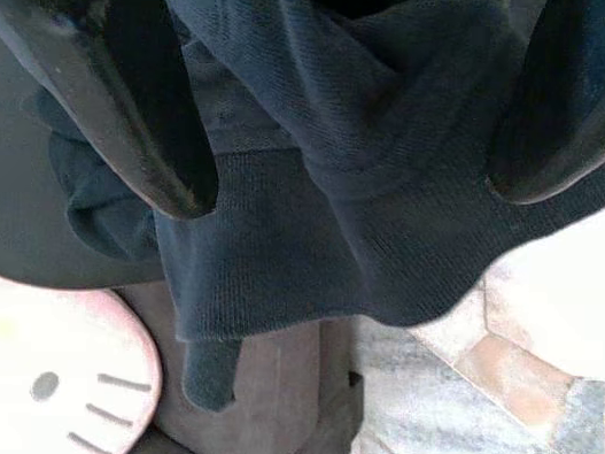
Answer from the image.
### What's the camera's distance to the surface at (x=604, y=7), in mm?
63 millimetres

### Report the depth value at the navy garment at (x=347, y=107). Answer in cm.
9.2 centimetres

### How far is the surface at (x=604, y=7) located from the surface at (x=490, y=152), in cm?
4.0 centimetres

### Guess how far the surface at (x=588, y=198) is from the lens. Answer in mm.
103 millimetres

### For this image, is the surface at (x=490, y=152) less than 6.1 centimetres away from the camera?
No

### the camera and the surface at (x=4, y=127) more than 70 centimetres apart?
No

